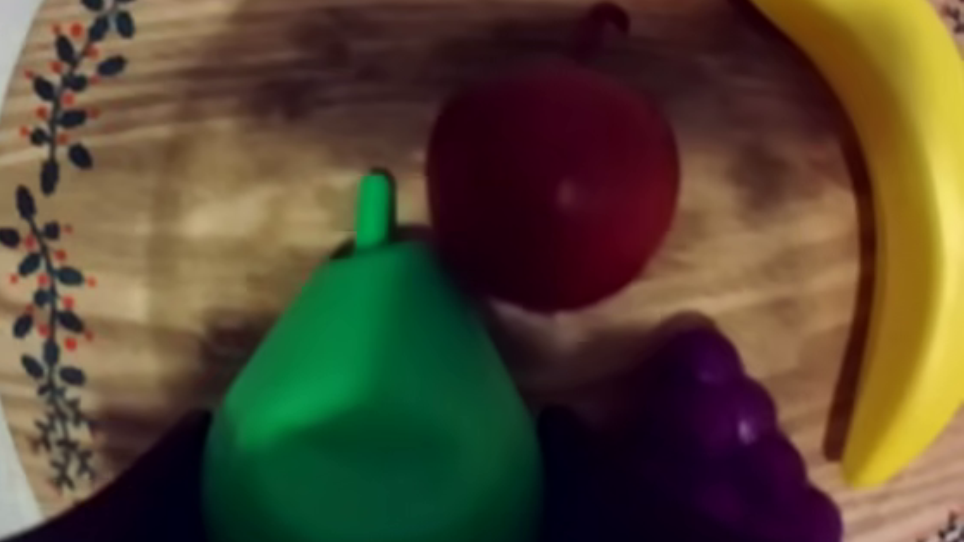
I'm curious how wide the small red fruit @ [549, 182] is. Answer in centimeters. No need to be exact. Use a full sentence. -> The physical width of the small red fruit @ [549, 182] comes out to 5 cm.
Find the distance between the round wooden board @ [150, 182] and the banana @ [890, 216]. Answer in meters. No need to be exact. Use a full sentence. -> Going straight from the round wooden board @ [150, 182] to the banana @ [890, 216] covers 0.17 m.
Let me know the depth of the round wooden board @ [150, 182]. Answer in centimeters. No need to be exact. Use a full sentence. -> From the lens, the round wooden board @ [150, 182] is about 14 cm away.
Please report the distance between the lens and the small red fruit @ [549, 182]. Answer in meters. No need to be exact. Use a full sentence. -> The distance between the lens and the small red fruit @ [549, 182] is 0.10 m.
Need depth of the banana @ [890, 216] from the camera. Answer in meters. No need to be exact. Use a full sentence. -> The z-distance from the camera to the banana @ [890, 216] is 0.12 m.
